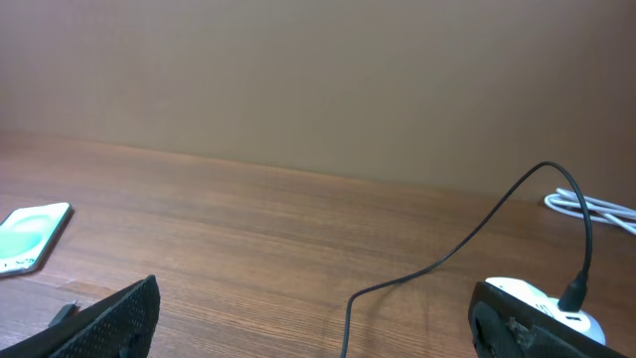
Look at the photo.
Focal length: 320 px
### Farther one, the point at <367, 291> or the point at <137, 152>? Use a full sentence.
Of the point at <367, 291> and the point at <137, 152>, the one farther from the camera is the point at <137, 152>.

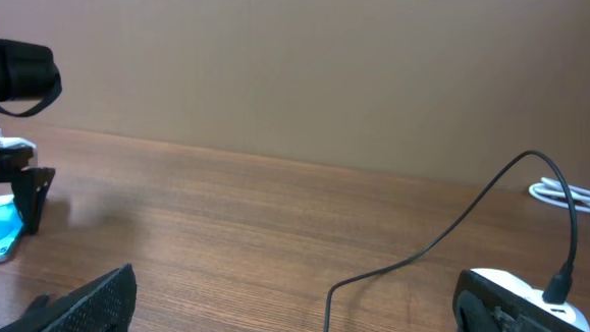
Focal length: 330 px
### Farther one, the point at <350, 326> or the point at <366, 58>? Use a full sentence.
Of the point at <350, 326> and the point at <366, 58>, the one farther from the camera is the point at <366, 58>.

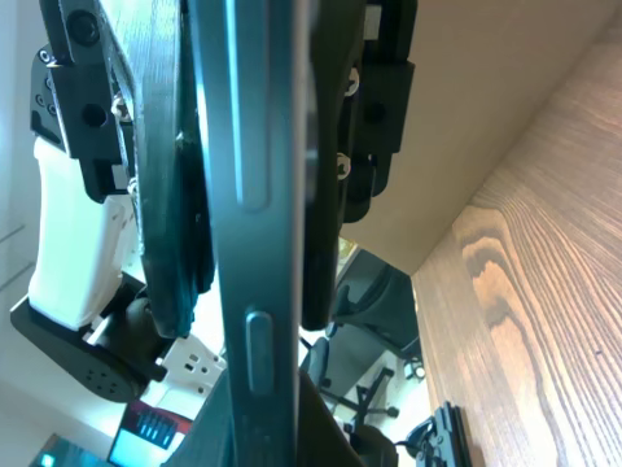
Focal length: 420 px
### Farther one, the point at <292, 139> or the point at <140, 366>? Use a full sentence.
Of the point at <292, 139> and the point at <140, 366>, the one farther from the camera is the point at <140, 366>.

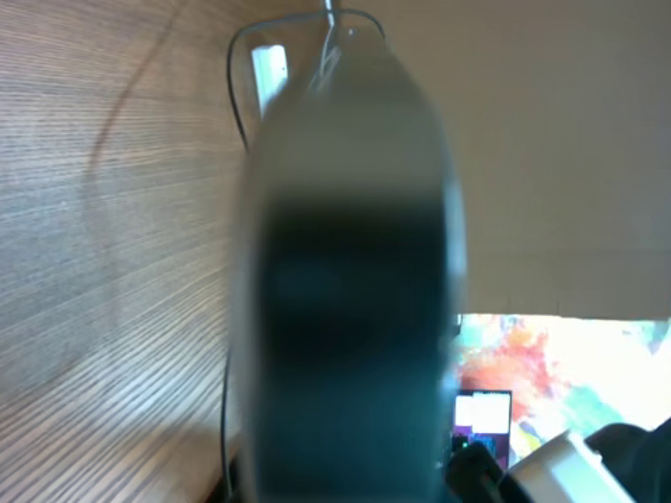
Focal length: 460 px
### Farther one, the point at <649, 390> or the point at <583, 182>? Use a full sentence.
Of the point at <649, 390> and the point at <583, 182>, the one farther from the camera is the point at <649, 390>.

